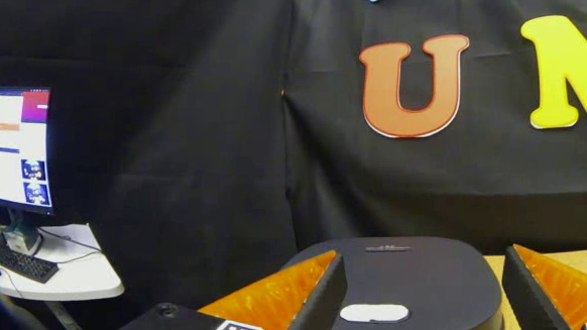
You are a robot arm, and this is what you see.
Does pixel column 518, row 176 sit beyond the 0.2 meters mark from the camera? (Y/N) Y
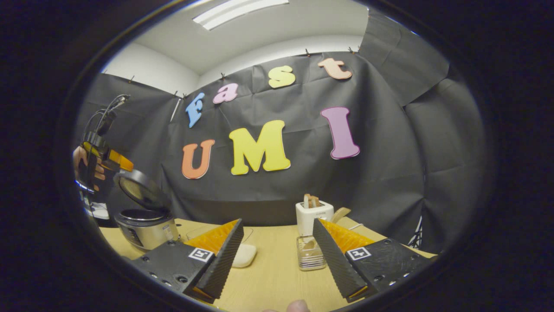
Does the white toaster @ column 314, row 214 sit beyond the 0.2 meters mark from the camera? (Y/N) Y
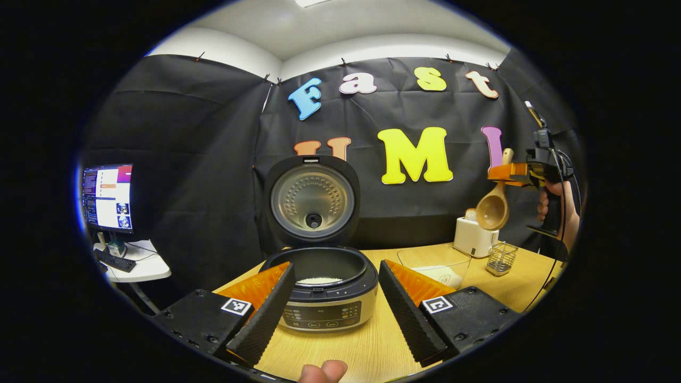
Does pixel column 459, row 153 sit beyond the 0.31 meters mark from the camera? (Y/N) Y
